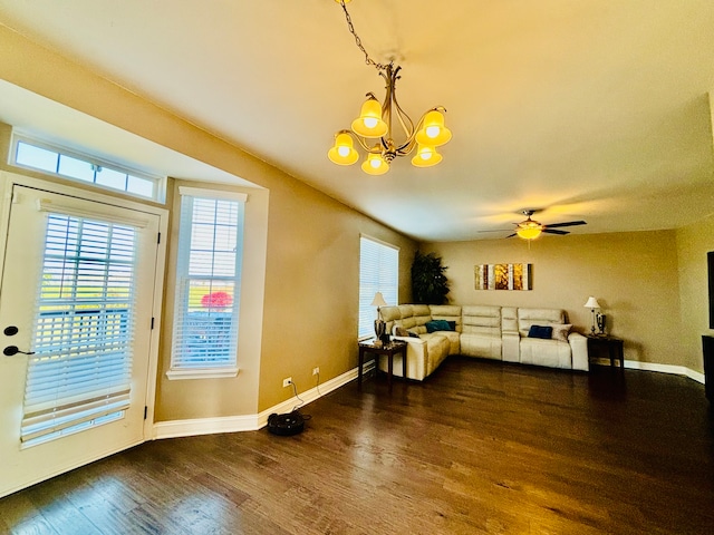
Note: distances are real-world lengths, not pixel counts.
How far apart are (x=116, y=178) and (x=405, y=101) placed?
2496 millimetres

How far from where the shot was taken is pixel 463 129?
2.30m

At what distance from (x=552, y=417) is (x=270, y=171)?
13.7 ft

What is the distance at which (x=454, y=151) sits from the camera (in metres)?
2.64

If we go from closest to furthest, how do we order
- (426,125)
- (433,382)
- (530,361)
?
(426,125) → (433,382) → (530,361)

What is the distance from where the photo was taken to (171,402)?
2691 millimetres

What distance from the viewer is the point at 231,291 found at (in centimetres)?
290

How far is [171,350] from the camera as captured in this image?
270 cm

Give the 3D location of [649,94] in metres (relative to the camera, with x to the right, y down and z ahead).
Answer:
(1.88, -1.11, 1.83)

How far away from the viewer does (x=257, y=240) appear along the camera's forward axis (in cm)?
300

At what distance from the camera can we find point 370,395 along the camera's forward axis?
3.83 metres

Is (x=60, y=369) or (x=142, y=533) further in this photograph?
(x=60, y=369)

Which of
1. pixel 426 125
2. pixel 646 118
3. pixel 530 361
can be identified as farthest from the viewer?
pixel 530 361

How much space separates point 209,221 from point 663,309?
7694 millimetres

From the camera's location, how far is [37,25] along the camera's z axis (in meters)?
1.48

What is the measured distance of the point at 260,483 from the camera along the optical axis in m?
2.07

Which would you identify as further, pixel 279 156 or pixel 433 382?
pixel 433 382

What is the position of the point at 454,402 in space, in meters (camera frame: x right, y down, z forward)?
(1.24, 1.72, 3.63)

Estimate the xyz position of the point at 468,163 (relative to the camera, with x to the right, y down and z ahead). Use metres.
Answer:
(1.12, -1.05, 2.88)

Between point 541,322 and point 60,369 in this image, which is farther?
point 541,322

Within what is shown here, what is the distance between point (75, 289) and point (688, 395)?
726cm

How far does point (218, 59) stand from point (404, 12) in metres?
1.07

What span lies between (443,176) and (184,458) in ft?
11.9
